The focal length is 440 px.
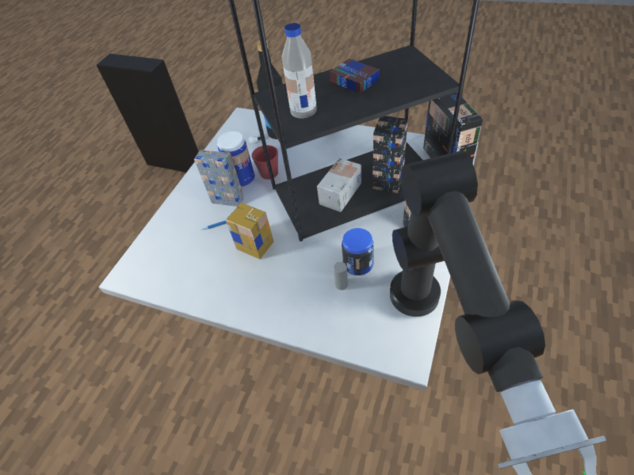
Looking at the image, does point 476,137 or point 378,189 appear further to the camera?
point 378,189

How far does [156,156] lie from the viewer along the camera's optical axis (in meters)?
2.357

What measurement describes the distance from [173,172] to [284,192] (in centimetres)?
134.9

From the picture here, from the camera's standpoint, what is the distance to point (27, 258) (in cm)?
209.4

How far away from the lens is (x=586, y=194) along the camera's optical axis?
2028 mm

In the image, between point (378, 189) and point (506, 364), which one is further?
point (378, 189)

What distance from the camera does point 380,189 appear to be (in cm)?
121.6

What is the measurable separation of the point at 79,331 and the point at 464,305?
168.8 cm

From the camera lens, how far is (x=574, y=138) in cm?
227.0

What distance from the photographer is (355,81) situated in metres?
0.984

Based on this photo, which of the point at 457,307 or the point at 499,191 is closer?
the point at 457,307

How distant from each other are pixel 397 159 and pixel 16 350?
5.569 ft

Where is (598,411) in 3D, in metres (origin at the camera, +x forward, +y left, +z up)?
(1.441, -0.918, -0.567)

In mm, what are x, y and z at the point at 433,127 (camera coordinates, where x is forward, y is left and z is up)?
(1220, -323, 305)

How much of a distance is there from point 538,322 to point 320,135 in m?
0.548

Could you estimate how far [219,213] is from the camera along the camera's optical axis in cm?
123.7

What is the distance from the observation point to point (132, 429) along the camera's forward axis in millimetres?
1541

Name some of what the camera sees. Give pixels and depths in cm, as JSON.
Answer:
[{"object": "box", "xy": [339, 184], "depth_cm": 114.6}, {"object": "jar", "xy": [357, 251], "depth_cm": 98.6}]
